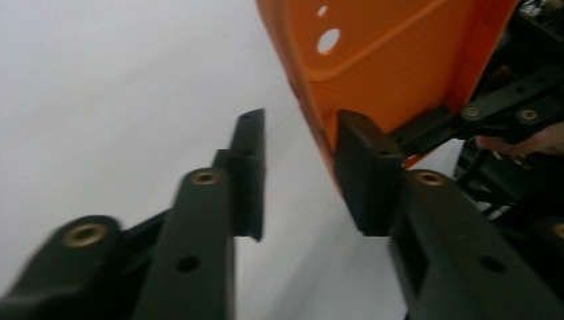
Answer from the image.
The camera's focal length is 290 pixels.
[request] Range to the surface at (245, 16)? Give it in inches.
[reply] The depth is 14.8 in.
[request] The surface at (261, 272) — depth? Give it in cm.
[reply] It's 23.1 cm away.
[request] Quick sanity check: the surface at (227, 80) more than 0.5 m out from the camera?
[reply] No.
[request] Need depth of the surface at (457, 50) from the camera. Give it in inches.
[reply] The depth is 5.2 in.
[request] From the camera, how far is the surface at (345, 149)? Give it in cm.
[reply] It's 10.5 cm away.
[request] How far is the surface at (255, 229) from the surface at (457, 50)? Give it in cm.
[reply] I'd say 12.0 cm.
